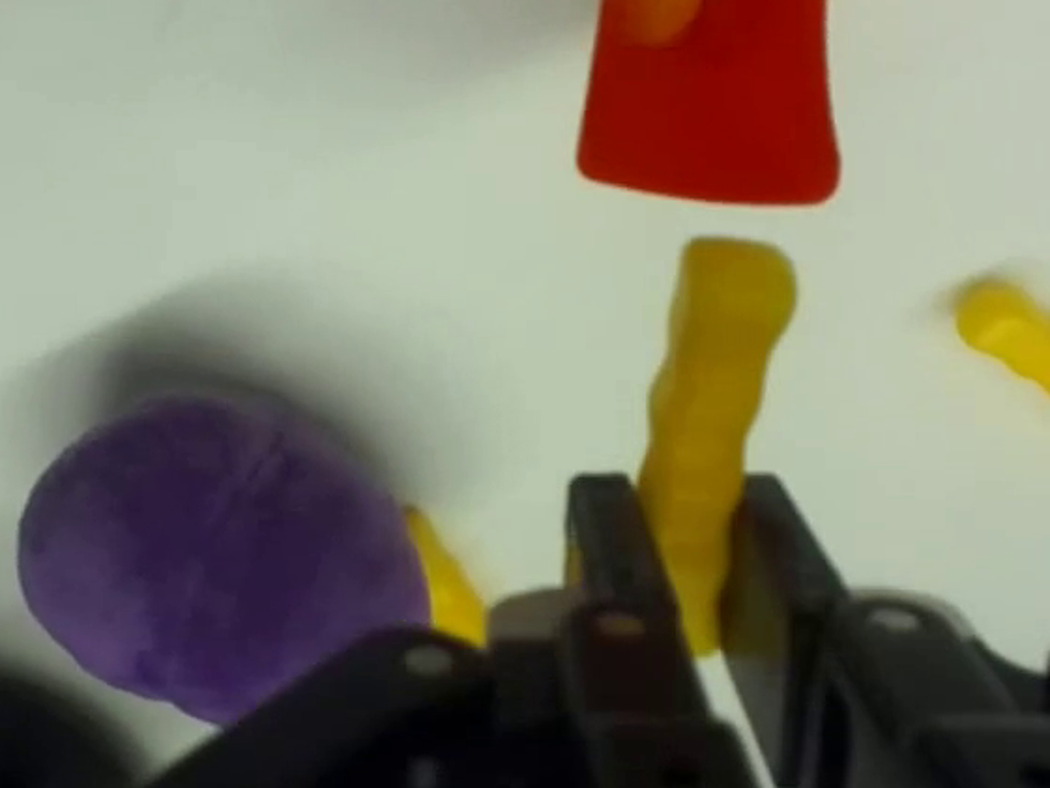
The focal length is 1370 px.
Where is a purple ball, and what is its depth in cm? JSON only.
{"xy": [219, 560], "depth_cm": 26.6}
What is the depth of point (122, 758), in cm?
37.9
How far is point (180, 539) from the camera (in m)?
0.266
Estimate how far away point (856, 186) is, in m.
0.269
